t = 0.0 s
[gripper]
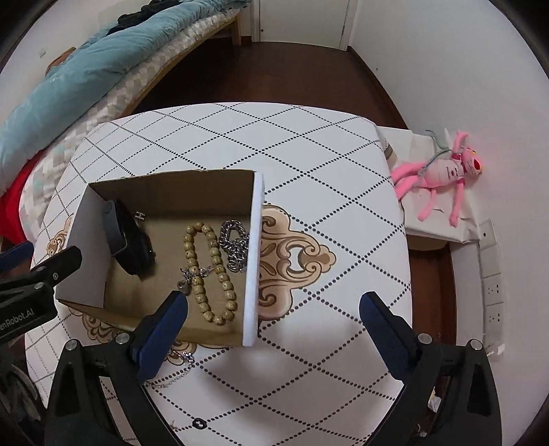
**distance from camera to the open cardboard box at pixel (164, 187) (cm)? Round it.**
16 cm.

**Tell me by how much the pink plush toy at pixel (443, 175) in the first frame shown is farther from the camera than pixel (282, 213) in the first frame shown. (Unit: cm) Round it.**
27 cm.

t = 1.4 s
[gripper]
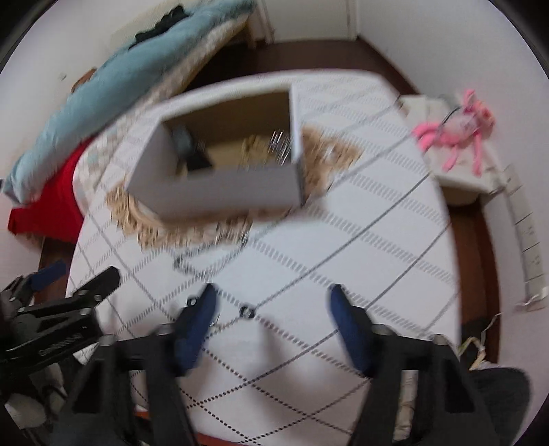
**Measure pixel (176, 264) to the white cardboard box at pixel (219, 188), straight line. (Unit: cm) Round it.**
10 cm.

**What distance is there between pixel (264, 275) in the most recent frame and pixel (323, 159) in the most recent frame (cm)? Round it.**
14 cm.

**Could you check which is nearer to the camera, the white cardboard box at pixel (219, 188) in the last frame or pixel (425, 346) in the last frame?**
Pixel (425, 346) in the last frame.

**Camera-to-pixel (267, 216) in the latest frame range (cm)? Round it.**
21 cm.

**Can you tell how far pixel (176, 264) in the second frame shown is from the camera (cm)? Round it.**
21 cm.

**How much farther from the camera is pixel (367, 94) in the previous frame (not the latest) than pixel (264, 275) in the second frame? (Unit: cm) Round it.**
87 cm.

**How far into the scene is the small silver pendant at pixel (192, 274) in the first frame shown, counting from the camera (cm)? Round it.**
18 cm.

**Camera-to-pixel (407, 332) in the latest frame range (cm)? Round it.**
14 cm.

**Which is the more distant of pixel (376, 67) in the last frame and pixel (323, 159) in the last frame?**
Pixel (376, 67) in the last frame.

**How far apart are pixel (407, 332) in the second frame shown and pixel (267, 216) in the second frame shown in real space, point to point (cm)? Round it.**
17 cm.

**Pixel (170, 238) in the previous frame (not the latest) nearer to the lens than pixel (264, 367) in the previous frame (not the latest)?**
No.

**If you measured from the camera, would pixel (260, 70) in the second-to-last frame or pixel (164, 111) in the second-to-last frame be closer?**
Pixel (164, 111) in the second-to-last frame.

